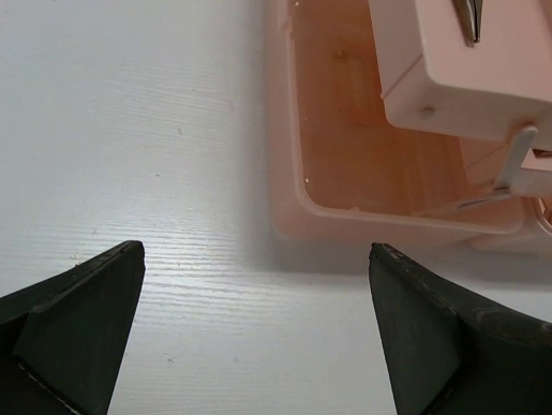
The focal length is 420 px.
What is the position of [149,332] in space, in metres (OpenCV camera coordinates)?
(-0.102, 0.101, 0.336)

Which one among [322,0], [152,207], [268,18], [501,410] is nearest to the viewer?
[501,410]

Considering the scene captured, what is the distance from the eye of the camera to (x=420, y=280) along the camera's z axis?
0.10 metres

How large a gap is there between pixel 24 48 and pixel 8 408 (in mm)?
404

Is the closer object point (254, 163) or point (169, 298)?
point (169, 298)

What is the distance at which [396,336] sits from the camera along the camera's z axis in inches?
4.63

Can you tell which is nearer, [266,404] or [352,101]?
[266,404]

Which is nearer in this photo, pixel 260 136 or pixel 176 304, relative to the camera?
pixel 176 304

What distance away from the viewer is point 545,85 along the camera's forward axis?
30.2 cm

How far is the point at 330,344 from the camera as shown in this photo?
38.3cm

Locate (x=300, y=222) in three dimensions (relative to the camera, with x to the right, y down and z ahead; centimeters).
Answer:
(2.0, 1.2, 35.2)

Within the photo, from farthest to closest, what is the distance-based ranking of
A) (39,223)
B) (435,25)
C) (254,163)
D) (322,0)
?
(322,0), (254,163), (39,223), (435,25)

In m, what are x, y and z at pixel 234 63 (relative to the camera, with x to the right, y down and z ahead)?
(-0.046, -0.156, 0.455)

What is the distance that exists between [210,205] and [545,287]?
0.40 meters

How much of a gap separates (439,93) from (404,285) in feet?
0.47

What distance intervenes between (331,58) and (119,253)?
0.44 m

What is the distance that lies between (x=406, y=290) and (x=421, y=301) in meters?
0.01

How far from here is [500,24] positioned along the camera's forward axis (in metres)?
0.31

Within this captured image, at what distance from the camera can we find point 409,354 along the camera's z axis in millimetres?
106

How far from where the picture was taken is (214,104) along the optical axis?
429 millimetres

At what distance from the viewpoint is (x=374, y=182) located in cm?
46.1

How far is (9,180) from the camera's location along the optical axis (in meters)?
0.34

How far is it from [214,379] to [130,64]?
0.30 m
